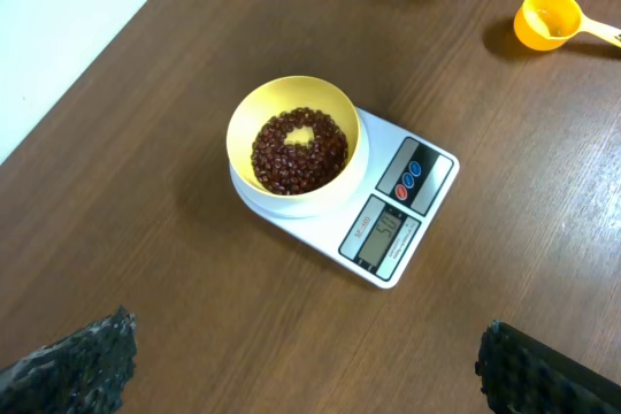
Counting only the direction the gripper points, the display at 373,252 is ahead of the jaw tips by 229 millimetres.
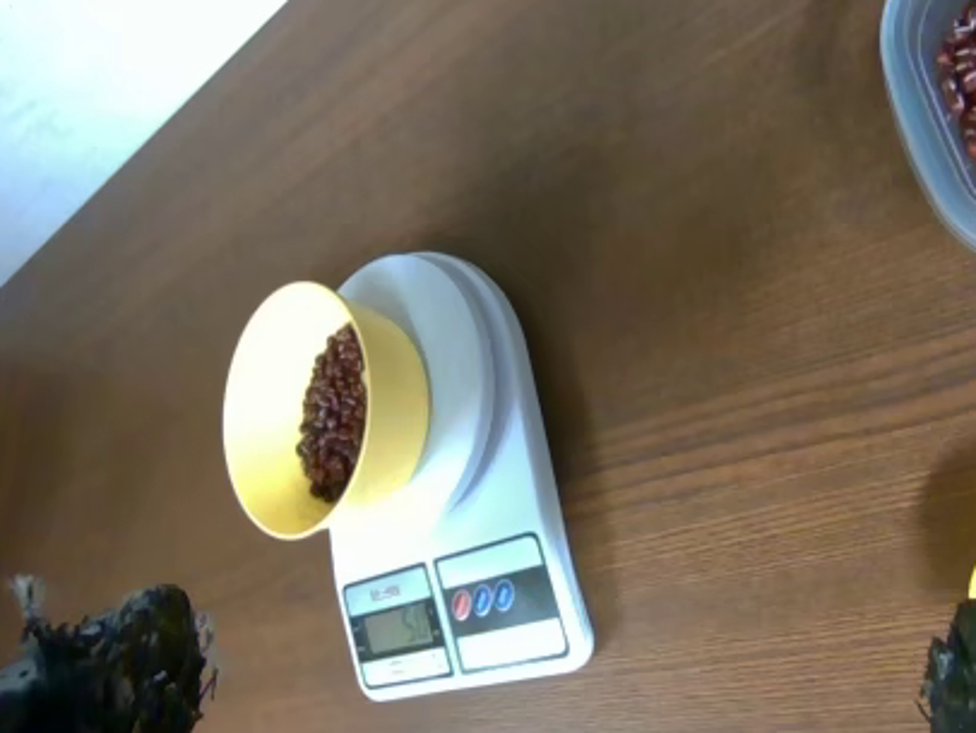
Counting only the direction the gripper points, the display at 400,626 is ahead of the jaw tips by 229 millimetres.
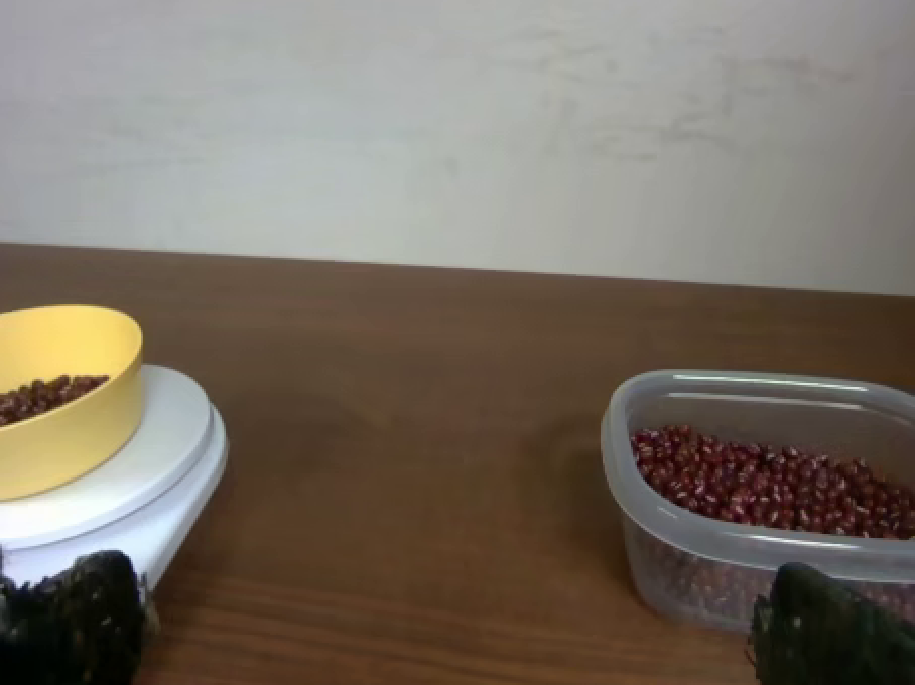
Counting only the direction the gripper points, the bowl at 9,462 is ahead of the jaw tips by 156 millimetres.
